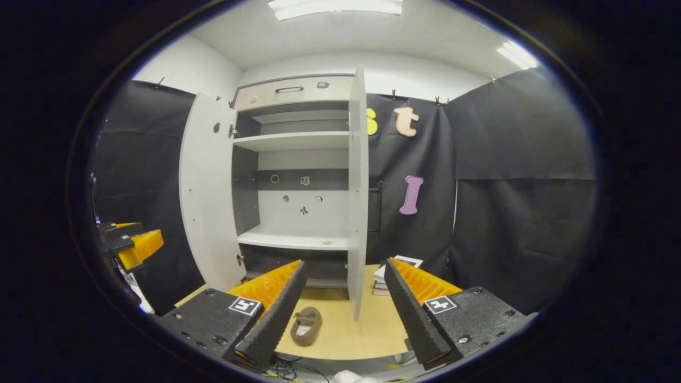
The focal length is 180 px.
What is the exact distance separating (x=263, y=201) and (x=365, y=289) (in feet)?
2.453

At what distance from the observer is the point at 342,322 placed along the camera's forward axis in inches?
18.92

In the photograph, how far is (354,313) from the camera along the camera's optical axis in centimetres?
37.1

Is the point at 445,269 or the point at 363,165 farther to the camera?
the point at 445,269

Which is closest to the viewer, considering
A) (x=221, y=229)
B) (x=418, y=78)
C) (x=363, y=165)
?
(x=363, y=165)

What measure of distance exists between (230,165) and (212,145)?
14.6 cm

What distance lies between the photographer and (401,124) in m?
1.091

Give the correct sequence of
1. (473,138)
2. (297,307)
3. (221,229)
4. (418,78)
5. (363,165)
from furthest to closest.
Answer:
(418,78) → (473,138) → (297,307) → (221,229) → (363,165)

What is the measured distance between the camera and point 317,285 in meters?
0.589

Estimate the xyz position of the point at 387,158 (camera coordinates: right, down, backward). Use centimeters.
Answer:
(31.4, -28.3, -110.3)

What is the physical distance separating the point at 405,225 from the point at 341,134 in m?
0.844

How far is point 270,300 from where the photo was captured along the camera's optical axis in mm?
80

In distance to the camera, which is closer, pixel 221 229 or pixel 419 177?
pixel 221 229

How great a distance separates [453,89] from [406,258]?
171.2 centimetres

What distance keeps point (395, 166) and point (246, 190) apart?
3.038 ft

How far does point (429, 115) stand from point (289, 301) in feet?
4.736

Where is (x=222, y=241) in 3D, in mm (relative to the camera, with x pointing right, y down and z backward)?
(-424, 186, -483)

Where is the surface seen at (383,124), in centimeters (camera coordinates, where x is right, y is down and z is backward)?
(30.5, -58.0, -109.7)

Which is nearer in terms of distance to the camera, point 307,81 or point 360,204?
point 360,204

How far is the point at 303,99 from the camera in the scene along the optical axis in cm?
54.0

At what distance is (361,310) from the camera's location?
0.557 metres

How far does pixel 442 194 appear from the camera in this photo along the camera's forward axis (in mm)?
1058

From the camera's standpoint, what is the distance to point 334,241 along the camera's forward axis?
65.8 centimetres
